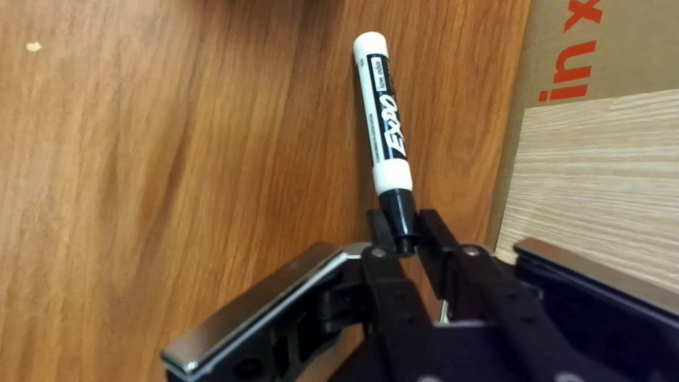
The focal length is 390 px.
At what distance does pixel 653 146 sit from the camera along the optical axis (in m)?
0.177

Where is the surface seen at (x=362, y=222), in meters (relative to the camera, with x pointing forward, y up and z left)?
(0.223, -0.017, -0.012)

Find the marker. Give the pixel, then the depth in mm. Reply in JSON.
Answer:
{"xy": [383, 111], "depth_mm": 185}

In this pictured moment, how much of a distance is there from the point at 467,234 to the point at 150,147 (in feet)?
0.614

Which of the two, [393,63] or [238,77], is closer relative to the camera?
[238,77]

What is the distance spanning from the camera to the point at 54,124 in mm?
174

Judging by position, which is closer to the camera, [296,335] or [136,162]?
[296,335]

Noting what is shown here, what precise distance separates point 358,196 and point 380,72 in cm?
6.8

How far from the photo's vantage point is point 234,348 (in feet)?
0.284

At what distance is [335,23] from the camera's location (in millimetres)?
208

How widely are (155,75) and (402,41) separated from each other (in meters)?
0.132

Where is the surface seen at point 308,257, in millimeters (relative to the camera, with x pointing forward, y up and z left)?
(127, -21, 10)

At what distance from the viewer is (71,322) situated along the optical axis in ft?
0.601

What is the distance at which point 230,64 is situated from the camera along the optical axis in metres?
0.194

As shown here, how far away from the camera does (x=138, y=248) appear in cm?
18.9

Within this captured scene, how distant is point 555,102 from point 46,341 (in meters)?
0.294

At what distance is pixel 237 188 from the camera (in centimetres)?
20.1

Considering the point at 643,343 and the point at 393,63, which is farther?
the point at 393,63
